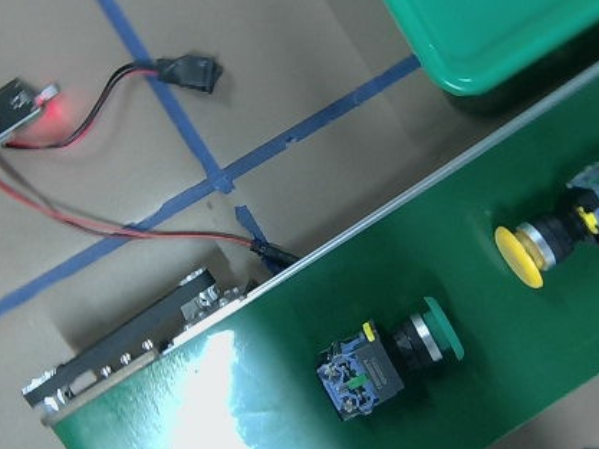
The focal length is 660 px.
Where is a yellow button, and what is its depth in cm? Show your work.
Position in the image: (513, 254)
Endpoints: (497, 230), (538, 287)
Apparent size = sqrt((538 - 497)**2 + (287 - 230)**2) = 70 px
Actual size ~ 3.9 cm
Distance = focal length * actual size / apparent size = 660 * 3.9 / 70 = 36.8 cm
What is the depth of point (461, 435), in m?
0.388
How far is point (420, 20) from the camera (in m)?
0.422
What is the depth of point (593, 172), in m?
0.369
